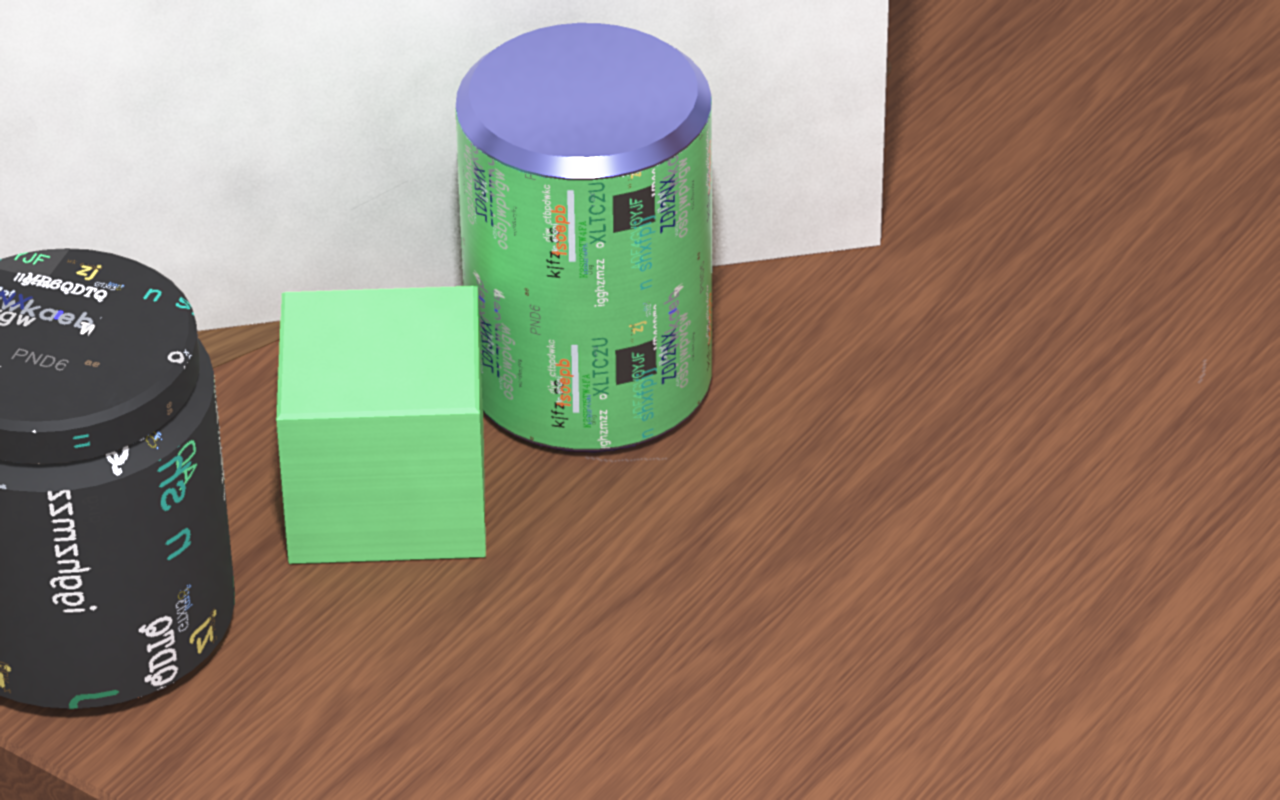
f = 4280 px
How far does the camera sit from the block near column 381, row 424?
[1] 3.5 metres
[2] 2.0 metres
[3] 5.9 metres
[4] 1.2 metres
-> 4
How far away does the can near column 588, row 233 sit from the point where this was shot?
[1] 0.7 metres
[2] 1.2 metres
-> 2
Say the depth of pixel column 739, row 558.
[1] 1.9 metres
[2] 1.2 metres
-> 2
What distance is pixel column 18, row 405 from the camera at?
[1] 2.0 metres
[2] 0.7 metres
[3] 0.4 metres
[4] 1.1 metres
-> 4
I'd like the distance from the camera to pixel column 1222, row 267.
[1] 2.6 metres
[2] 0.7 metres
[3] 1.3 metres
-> 3
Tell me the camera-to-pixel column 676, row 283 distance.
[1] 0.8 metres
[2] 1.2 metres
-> 2
